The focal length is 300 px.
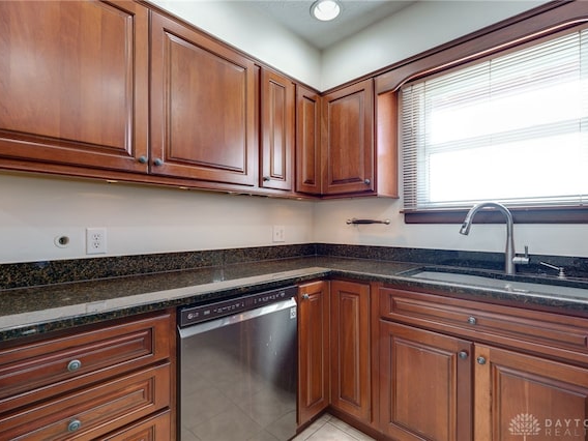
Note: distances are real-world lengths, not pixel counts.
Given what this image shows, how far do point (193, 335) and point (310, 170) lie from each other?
1.33 metres

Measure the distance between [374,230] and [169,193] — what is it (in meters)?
1.39

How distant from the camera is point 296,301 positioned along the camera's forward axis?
4.98 ft

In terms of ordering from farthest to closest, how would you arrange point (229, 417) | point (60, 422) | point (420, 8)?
point (420, 8) > point (229, 417) > point (60, 422)

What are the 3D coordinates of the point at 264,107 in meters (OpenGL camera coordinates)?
(-0.17, 0.67, -1.75)

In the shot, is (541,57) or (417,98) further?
(417,98)

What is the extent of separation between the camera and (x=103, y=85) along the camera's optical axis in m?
1.17

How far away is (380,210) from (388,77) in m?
0.88

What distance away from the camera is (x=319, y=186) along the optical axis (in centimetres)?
212

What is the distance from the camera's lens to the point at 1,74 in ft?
3.15

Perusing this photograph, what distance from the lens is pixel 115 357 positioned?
3.11 feet

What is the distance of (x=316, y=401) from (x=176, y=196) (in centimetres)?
139

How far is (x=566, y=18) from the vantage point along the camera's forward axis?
1.34m

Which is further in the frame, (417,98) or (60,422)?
(417,98)

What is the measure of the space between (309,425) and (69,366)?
133 centimetres

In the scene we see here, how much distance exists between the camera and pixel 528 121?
157 cm

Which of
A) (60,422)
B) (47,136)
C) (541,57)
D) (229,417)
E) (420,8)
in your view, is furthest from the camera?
(420,8)

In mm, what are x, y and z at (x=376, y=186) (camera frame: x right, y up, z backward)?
(521, 213, -1869)

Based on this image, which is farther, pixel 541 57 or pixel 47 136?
pixel 541 57

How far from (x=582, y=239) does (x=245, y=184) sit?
168cm

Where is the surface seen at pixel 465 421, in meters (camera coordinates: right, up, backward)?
(0.72, -0.85, -1.24)

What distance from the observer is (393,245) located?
80.1 inches

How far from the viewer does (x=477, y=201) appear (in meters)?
1.72
